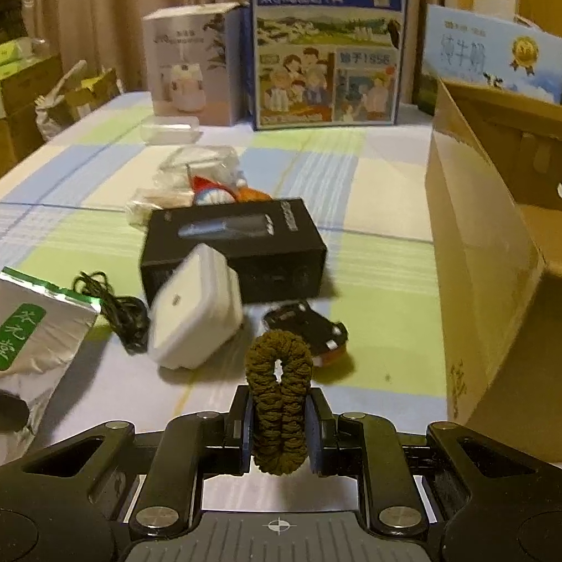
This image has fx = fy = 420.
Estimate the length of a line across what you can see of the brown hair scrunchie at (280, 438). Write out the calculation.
Actual size: about 4.6 cm
Edges: (279, 330), (279, 474)
Apparent size = 474 - 330 = 144 px
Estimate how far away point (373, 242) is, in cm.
35.4
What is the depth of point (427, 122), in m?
0.604
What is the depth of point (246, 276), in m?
0.282
